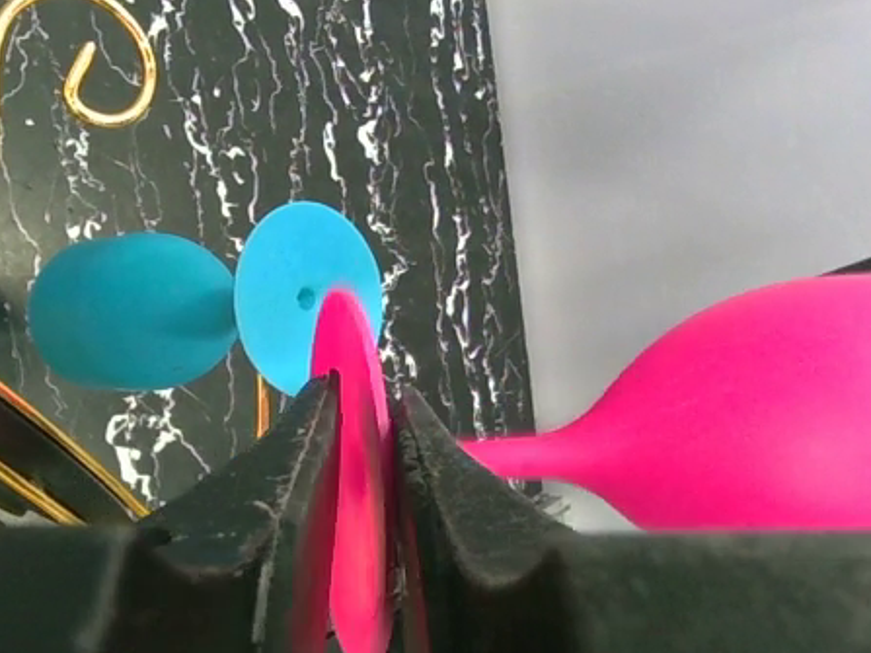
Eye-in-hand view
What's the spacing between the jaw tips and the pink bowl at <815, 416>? 9.5 cm
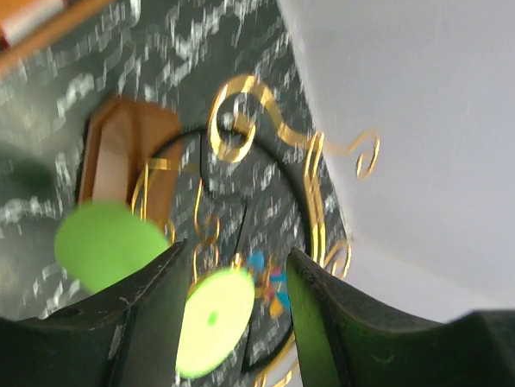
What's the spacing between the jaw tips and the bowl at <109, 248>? 15.5 cm
